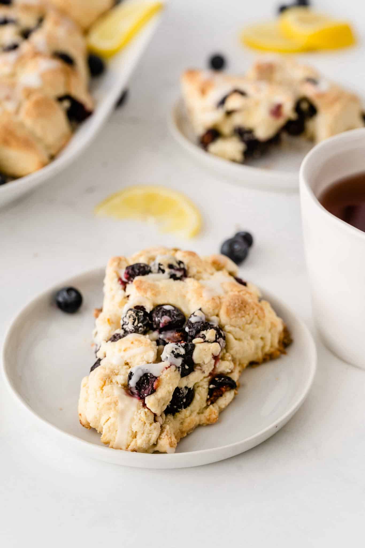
**how long is the lemon slice at [154, 209]**
0.053m

**Depth to the lemon slice at [154, 209], please.**
0.567m

